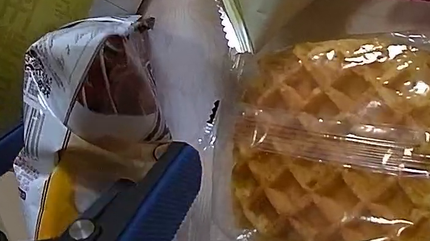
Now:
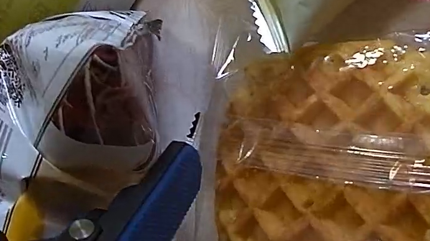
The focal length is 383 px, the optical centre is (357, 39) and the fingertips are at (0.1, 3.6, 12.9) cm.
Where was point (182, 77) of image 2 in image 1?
[182, 78]
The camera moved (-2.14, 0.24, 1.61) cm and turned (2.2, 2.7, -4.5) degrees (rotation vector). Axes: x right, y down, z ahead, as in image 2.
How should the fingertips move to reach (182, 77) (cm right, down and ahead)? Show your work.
In image 1: (182, 78)
Lens distortion: too large to triangulate
Estimated depth ≈ 15.0 cm
Right of the camera ≈ -7.5 cm
Down from the camera ≈ 1.6 cm
From the fingertips = (right, down, depth) − fingertips = (-7.5, 1.6, 15.0) − (0.1, 3.6, 12.9) = (-7.6, -2.0, 2.1) cm
Between the fingers? no
